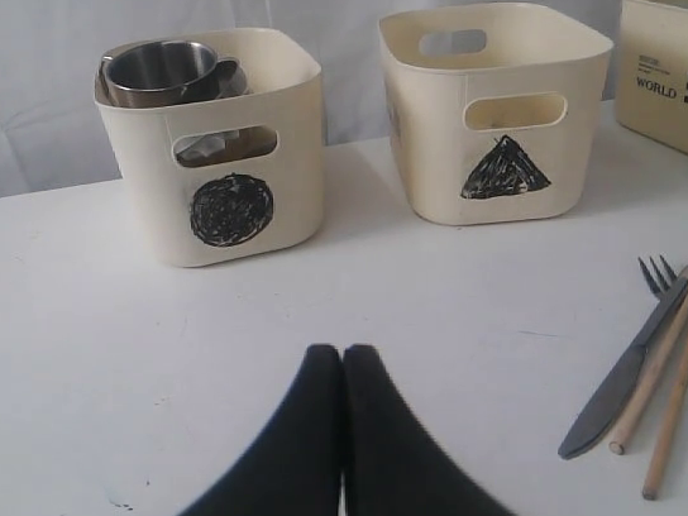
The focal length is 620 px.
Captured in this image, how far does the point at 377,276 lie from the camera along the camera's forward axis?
1.627 ft

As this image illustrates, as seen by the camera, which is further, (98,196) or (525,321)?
(98,196)

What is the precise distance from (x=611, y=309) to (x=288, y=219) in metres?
0.25

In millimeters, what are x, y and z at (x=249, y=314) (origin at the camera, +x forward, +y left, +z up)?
(463, 70, -42)

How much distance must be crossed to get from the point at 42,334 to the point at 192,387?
141 millimetres

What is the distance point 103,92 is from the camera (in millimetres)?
465

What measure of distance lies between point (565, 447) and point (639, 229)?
0.841ft

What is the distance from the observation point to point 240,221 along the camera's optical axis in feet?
1.64

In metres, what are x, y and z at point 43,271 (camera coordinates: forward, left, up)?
(0.536, 0.258, -0.011)

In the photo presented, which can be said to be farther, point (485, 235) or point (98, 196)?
point (98, 196)

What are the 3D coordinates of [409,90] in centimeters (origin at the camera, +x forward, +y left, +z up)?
(49.4, -5.2, 13.5)

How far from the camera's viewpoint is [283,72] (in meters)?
0.63

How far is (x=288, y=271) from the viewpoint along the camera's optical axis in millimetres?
510

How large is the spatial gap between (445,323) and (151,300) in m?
0.23

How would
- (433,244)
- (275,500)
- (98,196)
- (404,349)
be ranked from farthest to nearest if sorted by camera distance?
1. (98,196)
2. (433,244)
3. (404,349)
4. (275,500)

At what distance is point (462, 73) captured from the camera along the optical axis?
0.46 meters

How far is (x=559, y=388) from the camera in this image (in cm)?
38.0

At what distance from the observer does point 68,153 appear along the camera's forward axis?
2.431ft

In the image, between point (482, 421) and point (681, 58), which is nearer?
point (482, 421)

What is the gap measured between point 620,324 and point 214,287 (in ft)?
0.98

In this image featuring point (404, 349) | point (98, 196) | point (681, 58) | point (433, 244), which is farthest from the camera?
point (98, 196)

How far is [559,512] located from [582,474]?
28 mm

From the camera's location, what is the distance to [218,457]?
13.83 inches
